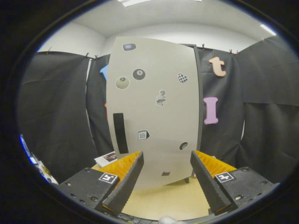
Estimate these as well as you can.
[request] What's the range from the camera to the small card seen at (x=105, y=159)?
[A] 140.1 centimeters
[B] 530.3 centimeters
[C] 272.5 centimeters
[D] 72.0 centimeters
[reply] [D] 72.0 centimeters
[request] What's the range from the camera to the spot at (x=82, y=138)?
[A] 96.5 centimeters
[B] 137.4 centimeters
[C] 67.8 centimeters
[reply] [A] 96.5 centimeters
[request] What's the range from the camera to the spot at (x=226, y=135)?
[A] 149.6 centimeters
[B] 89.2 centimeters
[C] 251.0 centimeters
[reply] [B] 89.2 centimeters
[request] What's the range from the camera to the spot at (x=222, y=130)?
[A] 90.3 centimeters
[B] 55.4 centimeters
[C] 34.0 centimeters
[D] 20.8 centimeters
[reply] [A] 90.3 centimeters
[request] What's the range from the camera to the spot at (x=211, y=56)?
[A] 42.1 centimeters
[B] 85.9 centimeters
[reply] [B] 85.9 centimeters
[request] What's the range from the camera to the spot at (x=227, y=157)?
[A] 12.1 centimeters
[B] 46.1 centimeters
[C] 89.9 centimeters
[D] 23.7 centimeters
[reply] [C] 89.9 centimeters
